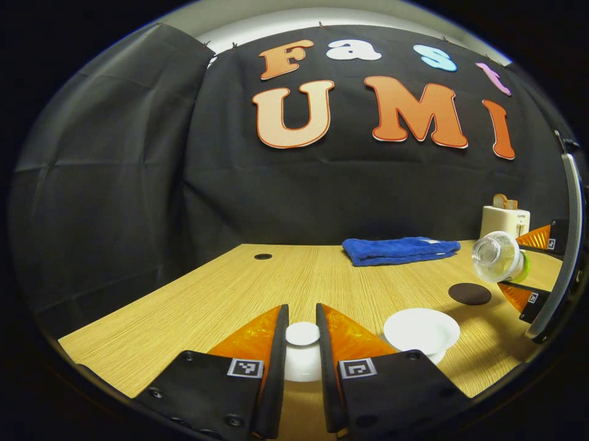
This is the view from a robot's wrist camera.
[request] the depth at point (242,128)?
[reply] 75.9 cm.
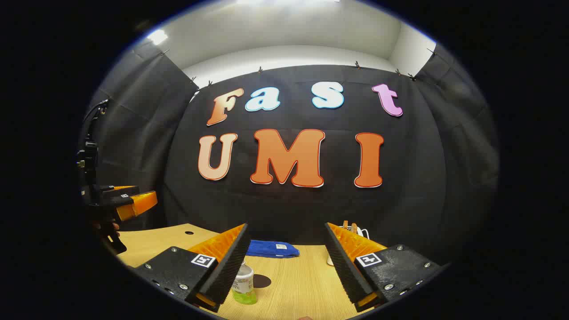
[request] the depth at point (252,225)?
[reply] 60.5 cm.
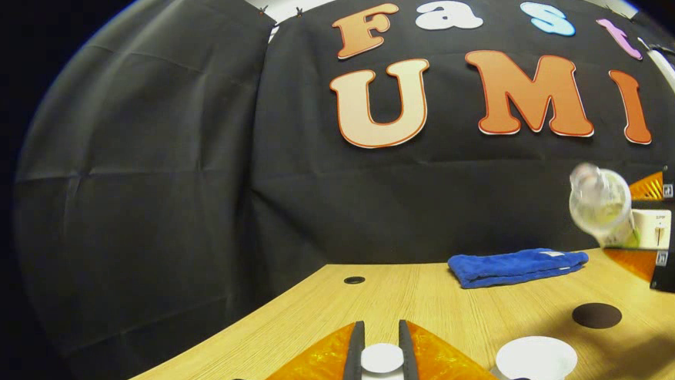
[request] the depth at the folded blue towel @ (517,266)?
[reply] 49.5 cm.
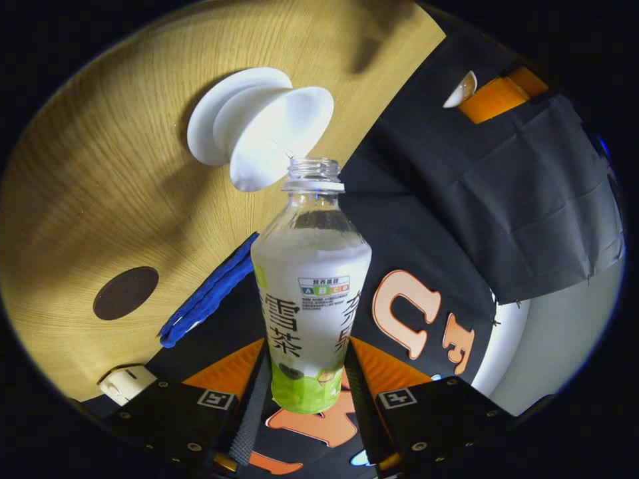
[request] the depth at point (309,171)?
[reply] 9.1 cm.
